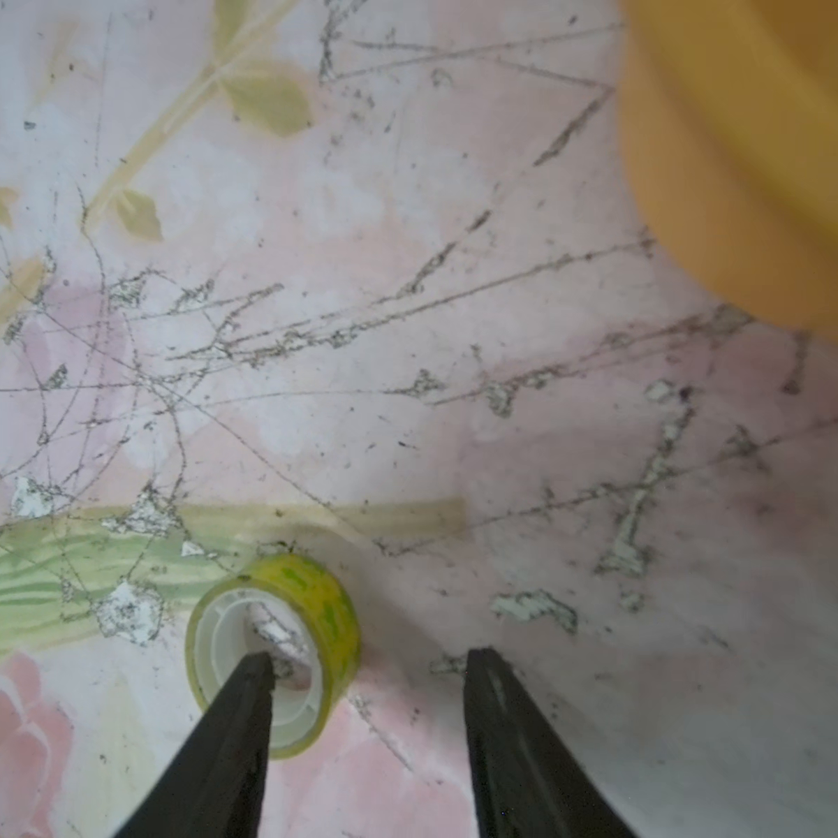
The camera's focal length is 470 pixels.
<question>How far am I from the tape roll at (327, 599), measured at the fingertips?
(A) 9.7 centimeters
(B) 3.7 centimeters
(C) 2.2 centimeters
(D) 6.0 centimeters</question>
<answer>C</answer>
